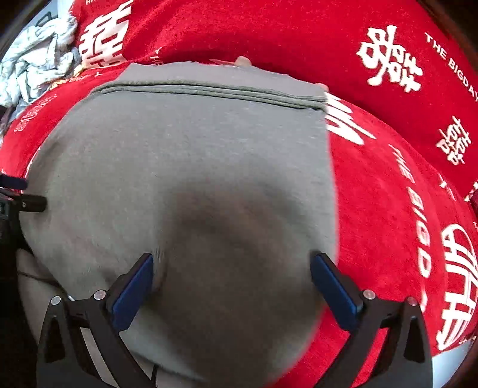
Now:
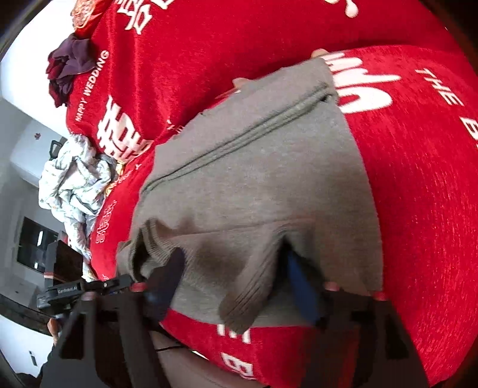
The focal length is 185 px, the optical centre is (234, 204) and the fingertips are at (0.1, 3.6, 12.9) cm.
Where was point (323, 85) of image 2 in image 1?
[321, 101]
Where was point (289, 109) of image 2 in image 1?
[285, 98]
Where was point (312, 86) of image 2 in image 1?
[312, 95]
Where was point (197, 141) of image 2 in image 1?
[184, 73]
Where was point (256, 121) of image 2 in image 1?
[252, 88]
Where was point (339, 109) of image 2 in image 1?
[324, 121]
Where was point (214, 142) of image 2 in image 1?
[202, 81]
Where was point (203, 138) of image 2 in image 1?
[191, 73]
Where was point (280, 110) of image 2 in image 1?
[277, 93]
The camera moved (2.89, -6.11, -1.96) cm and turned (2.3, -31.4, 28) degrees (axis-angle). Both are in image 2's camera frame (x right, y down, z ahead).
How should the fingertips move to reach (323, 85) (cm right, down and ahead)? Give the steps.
In image 1: (321, 101)
Lens distortion: too large to triangulate
Estimated depth ≈ 14.9 cm
Right of the camera ≈ 9.4 cm
Down from the camera ≈ -12.6 cm
Offset = (right, down, depth) - fingertips = (9.4, -12.6, 14.9) - (0.1, 3.6, 12.9) = (9.3, -16.2, 2.0) cm
Would the fingertips close on that exact spot? no
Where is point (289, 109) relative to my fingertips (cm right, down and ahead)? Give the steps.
In image 1: (285, 98)
Lens distortion: too large to triangulate
Estimated depth ≈ 18.0 cm
Right of the camera ≈ 6.2 cm
Down from the camera ≈ -10.5 cm
Offset = (right, down, depth) - fingertips = (6.2, -10.5, 18.0) - (0.1, 3.6, 12.9) = (6.1, -14.1, 5.1) cm
Would the fingertips close on that exact spot? no
